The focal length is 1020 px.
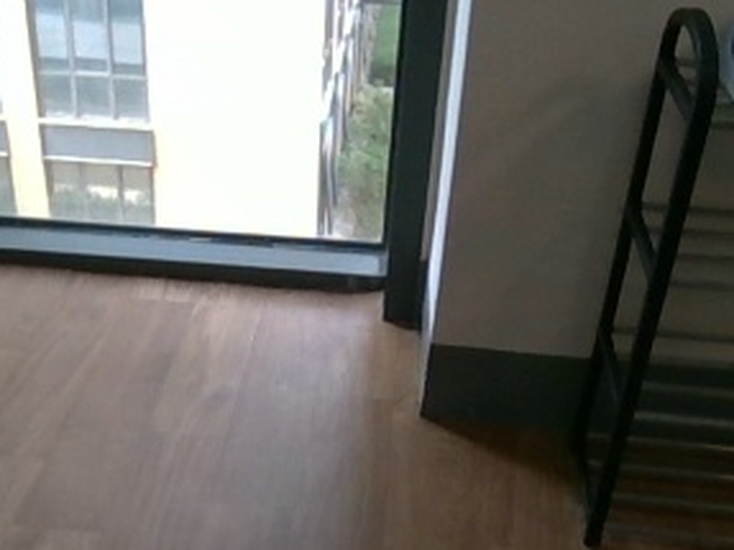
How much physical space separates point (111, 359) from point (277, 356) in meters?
0.221

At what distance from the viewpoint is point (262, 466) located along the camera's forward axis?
3.791 feet

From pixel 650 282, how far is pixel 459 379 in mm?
332

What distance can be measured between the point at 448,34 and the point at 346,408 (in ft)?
1.629

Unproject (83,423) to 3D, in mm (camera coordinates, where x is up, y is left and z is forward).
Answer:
(-181, 346, 1213)

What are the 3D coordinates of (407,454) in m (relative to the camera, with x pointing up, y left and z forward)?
(-0.209, -0.047, 1.183)

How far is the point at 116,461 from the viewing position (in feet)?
3.788

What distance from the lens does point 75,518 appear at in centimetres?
106.9

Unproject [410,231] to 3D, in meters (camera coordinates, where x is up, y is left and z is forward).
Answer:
(0.059, -0.060, 1.470)

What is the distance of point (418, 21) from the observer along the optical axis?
1354mm

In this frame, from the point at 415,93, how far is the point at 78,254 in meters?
0.586

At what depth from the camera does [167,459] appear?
1.163 meters

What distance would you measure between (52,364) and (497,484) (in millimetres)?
601

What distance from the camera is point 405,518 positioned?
3.570 ft

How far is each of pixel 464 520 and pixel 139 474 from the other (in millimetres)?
369

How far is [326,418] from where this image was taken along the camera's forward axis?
123.9cm

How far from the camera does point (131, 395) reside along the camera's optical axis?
1.264 m

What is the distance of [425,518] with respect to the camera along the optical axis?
42.86 inches
